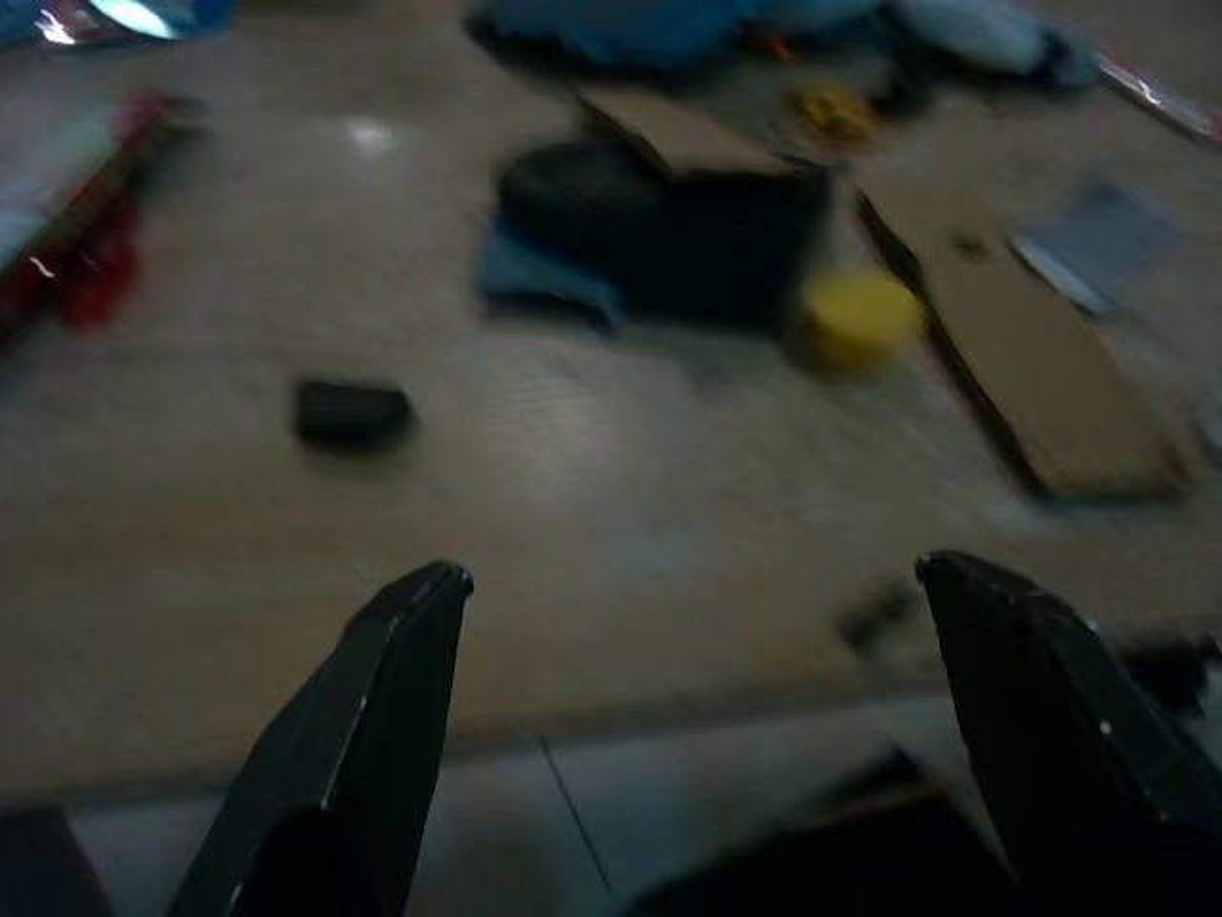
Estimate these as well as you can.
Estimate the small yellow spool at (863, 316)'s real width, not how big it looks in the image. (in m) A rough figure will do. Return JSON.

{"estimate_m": 0.03}

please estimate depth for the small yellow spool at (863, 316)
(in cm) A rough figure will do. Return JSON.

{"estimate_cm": 24}

